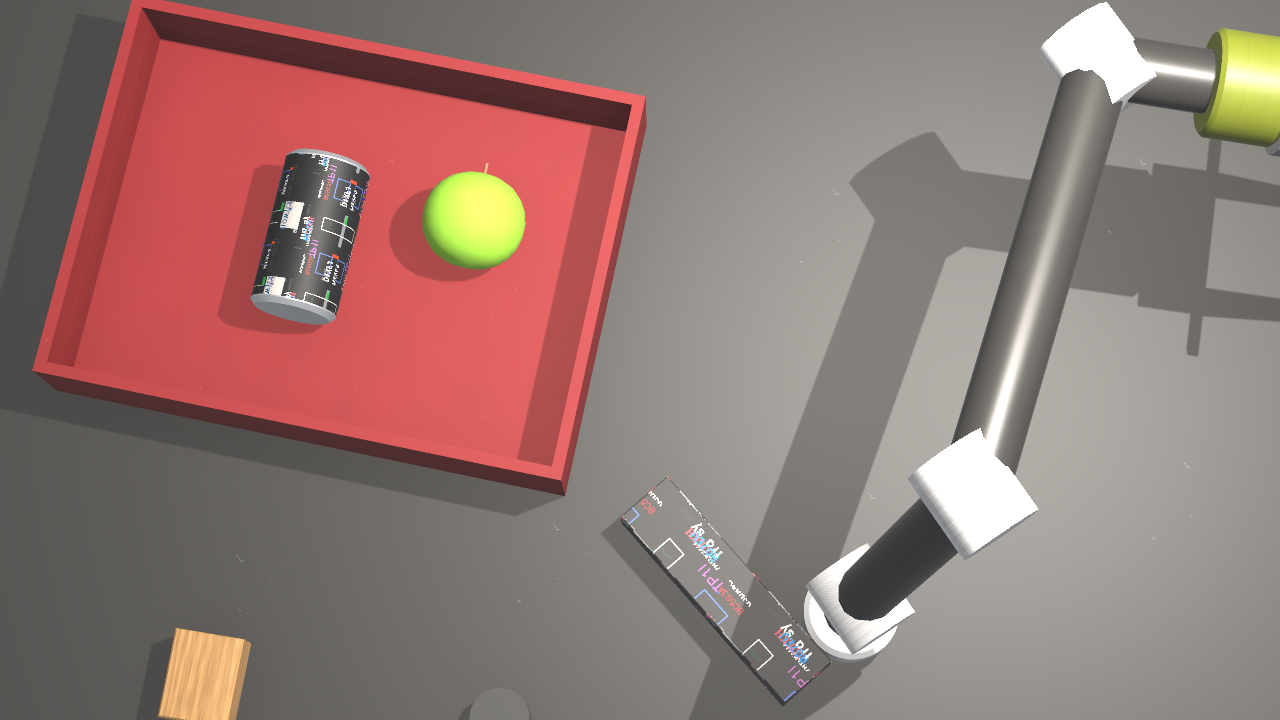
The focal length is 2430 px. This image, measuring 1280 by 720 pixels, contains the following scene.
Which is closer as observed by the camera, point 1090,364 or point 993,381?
point 993,381

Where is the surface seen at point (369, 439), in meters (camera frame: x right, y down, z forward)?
(-0.198, 0.058, 1.786)

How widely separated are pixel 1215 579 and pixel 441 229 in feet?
2.095

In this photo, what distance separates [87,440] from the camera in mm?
1864

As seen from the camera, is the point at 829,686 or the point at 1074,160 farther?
the point at 829,686

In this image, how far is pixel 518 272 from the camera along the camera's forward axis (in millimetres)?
1885

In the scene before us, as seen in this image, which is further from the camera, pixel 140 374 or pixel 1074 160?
pixel 140 374

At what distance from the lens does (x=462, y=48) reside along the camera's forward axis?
1927 millimetres

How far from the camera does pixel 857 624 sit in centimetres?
169.3

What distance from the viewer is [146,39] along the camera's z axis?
6.196 ft

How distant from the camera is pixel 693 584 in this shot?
70.85 inches

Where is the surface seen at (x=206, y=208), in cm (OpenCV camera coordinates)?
(-33.8, -11.8, 189.8)

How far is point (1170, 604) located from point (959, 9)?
49.4 centimetres

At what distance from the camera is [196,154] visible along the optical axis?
1908 mm

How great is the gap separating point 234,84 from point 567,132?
0.872ft

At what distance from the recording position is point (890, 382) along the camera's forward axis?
1867mm

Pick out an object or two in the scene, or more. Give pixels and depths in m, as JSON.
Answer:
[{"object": "block", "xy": [204, 677], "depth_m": 1.792}]

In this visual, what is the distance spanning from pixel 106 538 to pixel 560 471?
358 millimetres
